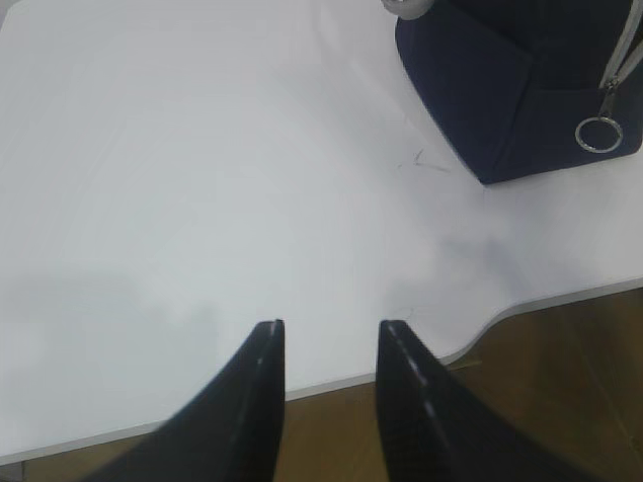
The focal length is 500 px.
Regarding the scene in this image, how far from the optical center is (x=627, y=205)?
1.397 feet

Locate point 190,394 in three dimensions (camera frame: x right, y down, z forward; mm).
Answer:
(-93, 109, 361)

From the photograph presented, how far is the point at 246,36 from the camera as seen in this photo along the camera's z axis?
607 mm

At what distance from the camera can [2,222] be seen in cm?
46.3

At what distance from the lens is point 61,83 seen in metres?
0.578

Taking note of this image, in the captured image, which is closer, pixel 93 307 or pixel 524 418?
pixel 93 307

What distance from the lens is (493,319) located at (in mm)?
379

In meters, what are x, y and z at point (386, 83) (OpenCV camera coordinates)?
(0.071, -0.172, 0.539)

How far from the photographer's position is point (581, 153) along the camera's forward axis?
17.18 inches

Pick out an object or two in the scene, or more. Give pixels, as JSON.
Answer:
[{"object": "bag", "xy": [503, 81]}]

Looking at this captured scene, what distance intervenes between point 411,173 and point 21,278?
0.352 meters

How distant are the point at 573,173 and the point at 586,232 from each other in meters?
0.064

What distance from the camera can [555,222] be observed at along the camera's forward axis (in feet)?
1.380

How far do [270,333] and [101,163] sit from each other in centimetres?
45.3

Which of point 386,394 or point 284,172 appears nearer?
point 386,394

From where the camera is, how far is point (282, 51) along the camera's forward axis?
58.6cm

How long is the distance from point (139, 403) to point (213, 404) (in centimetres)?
31.2

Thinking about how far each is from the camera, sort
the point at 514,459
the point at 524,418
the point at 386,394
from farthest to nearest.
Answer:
the point at 524,418 > the point at 386,394 > the point at 514,459
